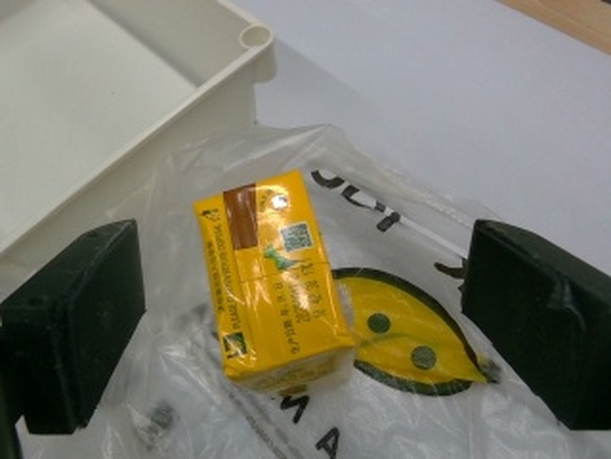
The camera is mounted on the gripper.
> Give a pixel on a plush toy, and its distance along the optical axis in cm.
Not in frame
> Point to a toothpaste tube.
Not in view
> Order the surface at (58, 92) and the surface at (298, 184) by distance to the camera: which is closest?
surface at (298, 184)
